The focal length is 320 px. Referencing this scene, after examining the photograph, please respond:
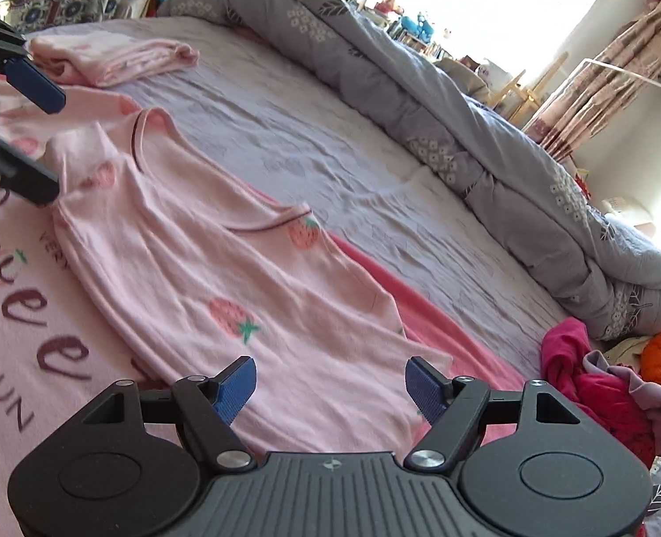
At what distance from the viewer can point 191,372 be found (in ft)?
0.500

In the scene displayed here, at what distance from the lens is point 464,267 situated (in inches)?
18.71

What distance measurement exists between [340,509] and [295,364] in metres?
0.152

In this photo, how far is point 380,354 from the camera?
0.237 m

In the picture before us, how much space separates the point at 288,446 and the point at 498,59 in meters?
2.639

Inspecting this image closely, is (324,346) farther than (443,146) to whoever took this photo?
No

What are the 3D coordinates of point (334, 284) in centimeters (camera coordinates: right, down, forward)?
(0.3, 1.3, 27.4)

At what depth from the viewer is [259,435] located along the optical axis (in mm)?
146

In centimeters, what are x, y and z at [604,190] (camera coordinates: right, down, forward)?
(167.7, -50.0, 145.9)

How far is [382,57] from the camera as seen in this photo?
2.087 feet

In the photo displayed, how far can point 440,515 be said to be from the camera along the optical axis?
38 mm

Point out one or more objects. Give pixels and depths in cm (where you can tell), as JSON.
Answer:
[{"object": "printed blanket", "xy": [17, 333]}, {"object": "shirt", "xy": [220, 289], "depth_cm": 20.2}]

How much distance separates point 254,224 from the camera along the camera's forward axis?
0.855 ft

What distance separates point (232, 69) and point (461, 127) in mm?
498

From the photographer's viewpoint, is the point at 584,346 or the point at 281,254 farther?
the point at 584,346

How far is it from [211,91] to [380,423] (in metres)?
0.468

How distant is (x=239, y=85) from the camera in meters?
0.477

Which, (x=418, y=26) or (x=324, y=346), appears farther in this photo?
(x=418, y=26)
